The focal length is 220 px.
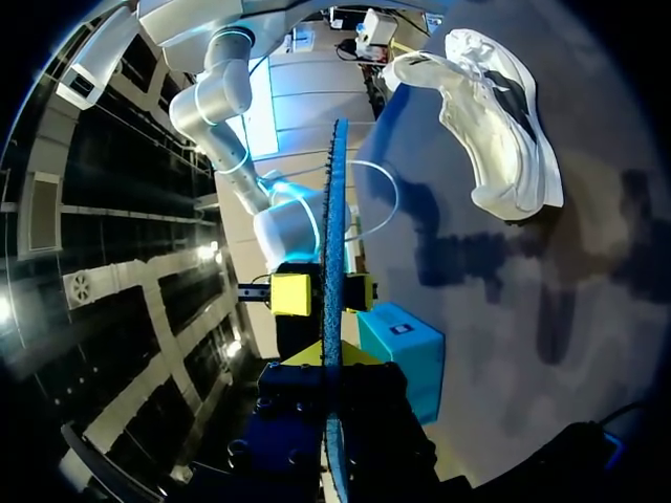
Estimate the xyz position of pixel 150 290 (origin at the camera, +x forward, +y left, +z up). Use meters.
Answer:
(3.606, 4.037, -0.753)

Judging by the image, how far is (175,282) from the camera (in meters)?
4.475

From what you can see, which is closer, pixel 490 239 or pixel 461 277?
pixel 490 239

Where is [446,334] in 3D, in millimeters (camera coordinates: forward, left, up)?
(448, -262, -183)

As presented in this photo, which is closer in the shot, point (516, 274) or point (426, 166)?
point (516, 274)

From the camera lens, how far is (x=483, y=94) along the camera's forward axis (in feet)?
0.429

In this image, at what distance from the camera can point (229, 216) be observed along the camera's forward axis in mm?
2149

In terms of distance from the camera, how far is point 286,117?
79.90 inches

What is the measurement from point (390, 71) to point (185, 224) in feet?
19.220

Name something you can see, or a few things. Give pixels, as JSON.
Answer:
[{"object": "white shoe", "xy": [493, 114]}]

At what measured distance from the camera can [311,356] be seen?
92 mm

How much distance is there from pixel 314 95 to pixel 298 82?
0.909ft

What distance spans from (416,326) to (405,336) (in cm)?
6.6

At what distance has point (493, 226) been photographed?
0.279 metres

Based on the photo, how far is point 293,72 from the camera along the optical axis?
1911 millimetres

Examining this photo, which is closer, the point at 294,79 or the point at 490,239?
the point at 490,239

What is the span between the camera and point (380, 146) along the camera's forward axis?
2.191 feet

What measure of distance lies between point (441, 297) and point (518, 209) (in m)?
0.342
